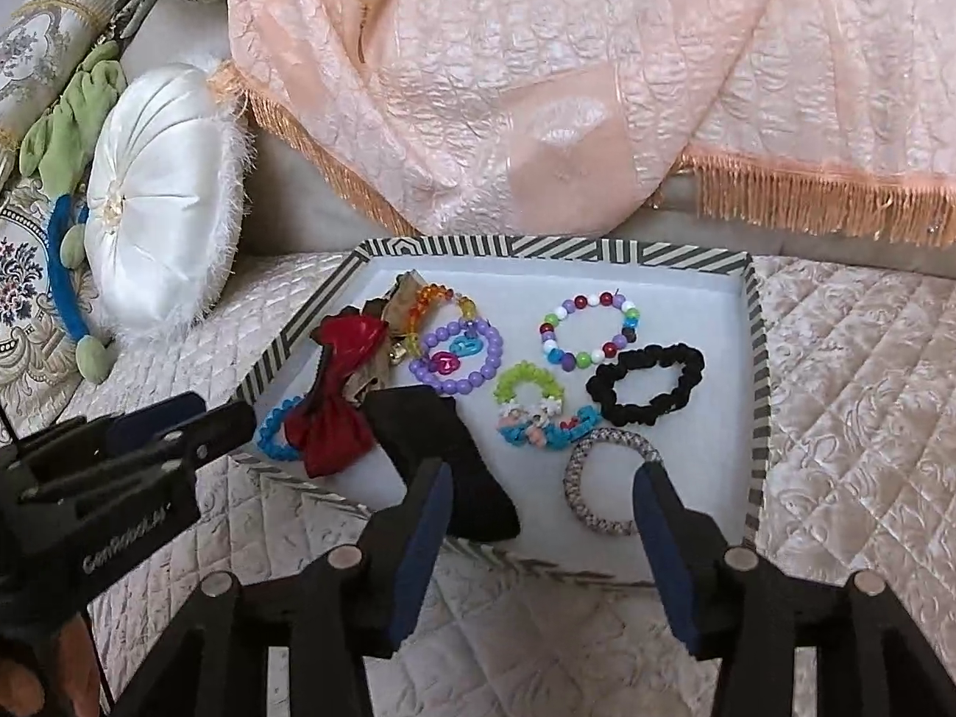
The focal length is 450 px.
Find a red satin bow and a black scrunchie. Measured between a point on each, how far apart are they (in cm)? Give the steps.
Red satin bow: at (330, 434), depth ~ 24.9 cm
Black scrunchie: at (600, 387), depth ~ 25.7 cm
Gap across the image ~ 16.4 cm
Depth gap = 25.7 - 24.9 = 0.8 cm
Distance = sqrt(gap across the image**2 + depth gap**2) = sqrt(16.4**2 + 0.8**2) = 16.4 cm
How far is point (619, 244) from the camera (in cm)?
31.4
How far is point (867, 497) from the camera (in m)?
0.184
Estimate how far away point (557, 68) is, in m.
0.292
